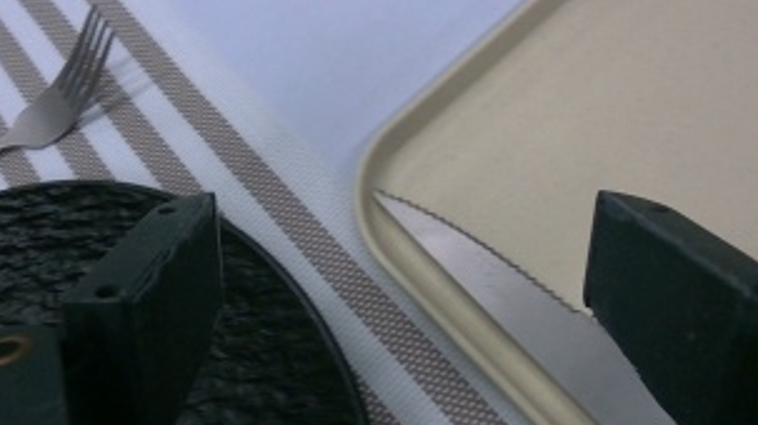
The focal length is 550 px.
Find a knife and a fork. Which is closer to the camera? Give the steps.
Knife: at (561, 336), depth: about 16.2 cm
Fork: at (46, 121), depth: about 21.9 cm
Comparison: 16.2 < 21.9
Closer: knife
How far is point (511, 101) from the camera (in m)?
0.196
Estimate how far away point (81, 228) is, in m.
0.177
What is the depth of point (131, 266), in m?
0.075
